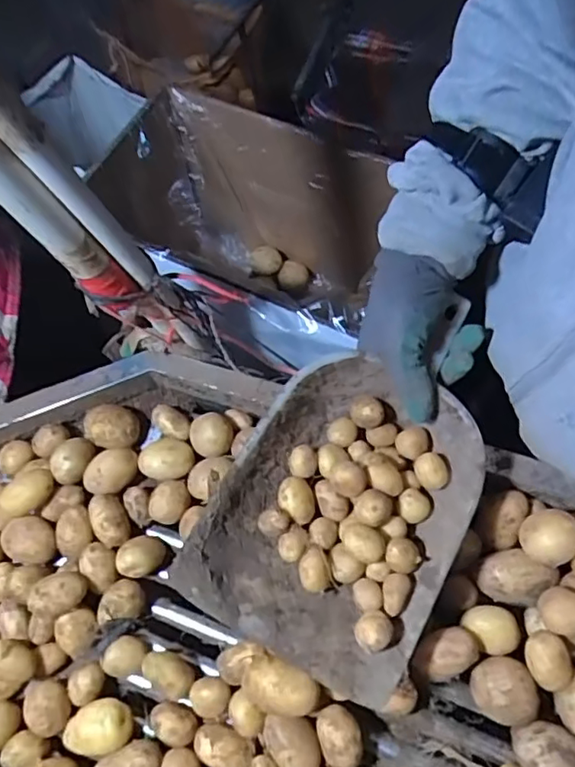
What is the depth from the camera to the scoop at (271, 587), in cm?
46.7
